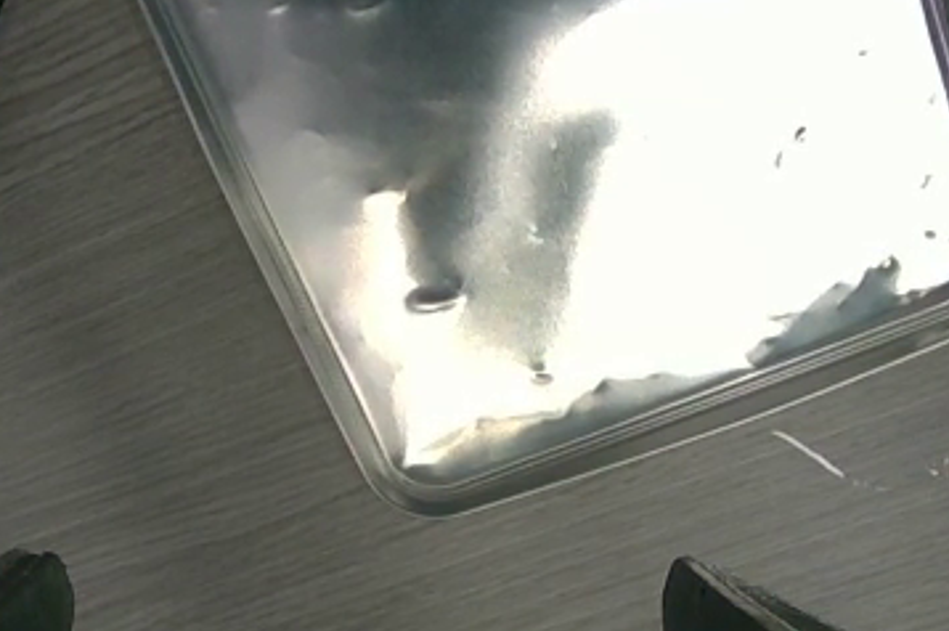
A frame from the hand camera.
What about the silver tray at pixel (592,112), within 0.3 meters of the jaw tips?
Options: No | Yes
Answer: Yes
